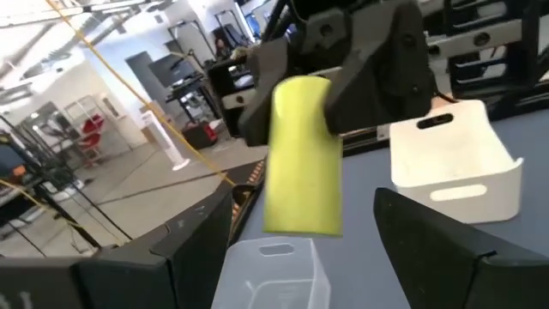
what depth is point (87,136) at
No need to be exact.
~4.5 m
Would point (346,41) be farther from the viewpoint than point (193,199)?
no
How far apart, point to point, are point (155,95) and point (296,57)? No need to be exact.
~5.0 m
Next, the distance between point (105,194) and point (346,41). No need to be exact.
~5.1 m
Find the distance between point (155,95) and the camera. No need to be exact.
~4.6 m
